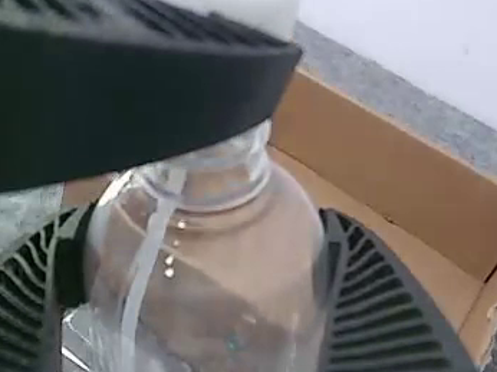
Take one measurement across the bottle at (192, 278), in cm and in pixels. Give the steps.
Actual size ≈ 4.1 cm
Edges: (86, 278), (326, 278)
Size in pixels = 326 − 86 = 240 px
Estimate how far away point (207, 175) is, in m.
0.095
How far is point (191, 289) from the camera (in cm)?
10.2
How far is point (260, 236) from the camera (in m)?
0.102
